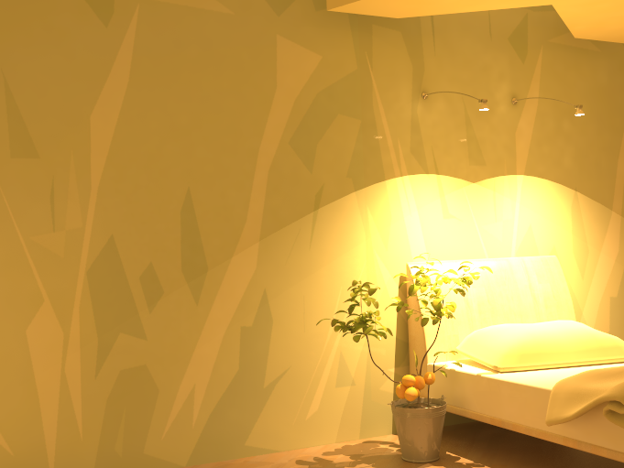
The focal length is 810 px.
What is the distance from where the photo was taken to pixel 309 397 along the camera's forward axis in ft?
13.3

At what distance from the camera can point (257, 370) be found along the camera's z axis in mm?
3935

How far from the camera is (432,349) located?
13.6ft

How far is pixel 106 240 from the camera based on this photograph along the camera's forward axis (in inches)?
143

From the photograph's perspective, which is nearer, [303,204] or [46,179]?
[46,179]

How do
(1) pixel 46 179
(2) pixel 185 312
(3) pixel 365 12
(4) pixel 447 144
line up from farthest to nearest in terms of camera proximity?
(4) pixel 447 144 > (3) pixel 365 12 > (2) pixel 185 312 > (1) pixel 46 179

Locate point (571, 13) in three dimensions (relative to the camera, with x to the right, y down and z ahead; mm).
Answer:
(1340, -1141, 4166)

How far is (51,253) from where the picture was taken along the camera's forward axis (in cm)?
353

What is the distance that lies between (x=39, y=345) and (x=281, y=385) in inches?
45.6

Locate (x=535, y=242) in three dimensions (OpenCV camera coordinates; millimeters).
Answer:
(1298, 48, 4707)

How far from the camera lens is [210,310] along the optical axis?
3.84m

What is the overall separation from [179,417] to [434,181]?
5.99ft

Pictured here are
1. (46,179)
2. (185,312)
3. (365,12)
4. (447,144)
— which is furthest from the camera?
(447,144)

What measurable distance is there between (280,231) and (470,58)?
5.01 ft

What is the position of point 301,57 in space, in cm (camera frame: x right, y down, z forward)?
(-6, -89, 408)

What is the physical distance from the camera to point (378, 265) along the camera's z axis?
13.9 ft

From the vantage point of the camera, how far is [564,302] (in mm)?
4573

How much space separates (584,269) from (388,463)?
6.32 ft

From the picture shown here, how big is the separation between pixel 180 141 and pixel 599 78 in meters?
2.71

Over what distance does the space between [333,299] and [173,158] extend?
1.07m

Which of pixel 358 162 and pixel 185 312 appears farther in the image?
pixel 358 162

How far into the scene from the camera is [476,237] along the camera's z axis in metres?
4.52

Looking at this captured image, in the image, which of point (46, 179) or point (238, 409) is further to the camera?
point (238, 409)
